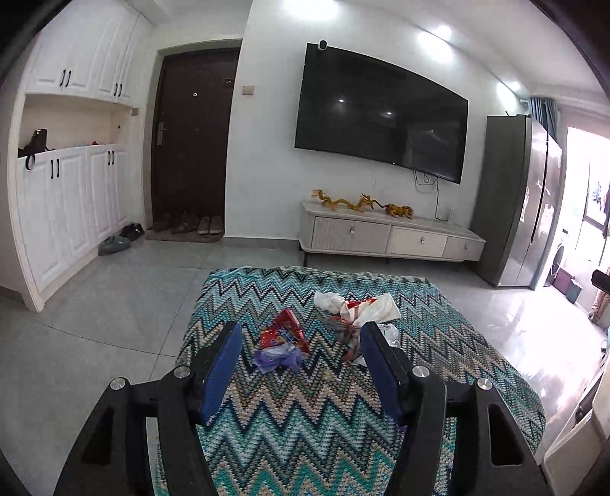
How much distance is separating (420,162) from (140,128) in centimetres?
260.3

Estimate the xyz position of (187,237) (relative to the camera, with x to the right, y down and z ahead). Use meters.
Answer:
(-1.036, -0.260, 1.948)

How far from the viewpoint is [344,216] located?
1.542 meters

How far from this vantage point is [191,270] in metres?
1.457

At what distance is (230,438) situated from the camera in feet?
0.669

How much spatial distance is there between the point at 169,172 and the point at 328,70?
1812mm

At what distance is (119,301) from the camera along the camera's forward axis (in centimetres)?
103.4

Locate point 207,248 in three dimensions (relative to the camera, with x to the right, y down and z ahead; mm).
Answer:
(-761, -143, 1807)

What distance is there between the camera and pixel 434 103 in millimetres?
1394

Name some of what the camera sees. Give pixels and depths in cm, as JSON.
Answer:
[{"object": "TV cabinet", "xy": [389, 237], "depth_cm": 165.9}, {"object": "red snack wrapper", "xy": [284, 334], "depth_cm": 34.5}, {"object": "zigzag cloth", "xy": [305, 420], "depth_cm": 24.1}, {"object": "crumpled purple bag", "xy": [276, 359], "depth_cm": 30.4}, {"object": "brown door", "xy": [191, 153], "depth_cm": 198.7}, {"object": "crumpled wrapper", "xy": [349, 338], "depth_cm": 36.0}]

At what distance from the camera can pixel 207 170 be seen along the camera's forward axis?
6.829 ft

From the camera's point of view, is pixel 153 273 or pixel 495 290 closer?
pixel 153 273

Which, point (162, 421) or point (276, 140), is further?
point (276, 140)

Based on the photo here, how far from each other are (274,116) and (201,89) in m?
1.096

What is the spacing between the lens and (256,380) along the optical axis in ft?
0.943

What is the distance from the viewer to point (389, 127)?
4.886 ft

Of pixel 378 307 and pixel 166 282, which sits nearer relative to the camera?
pixel 378 307

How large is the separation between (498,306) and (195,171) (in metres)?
3.056
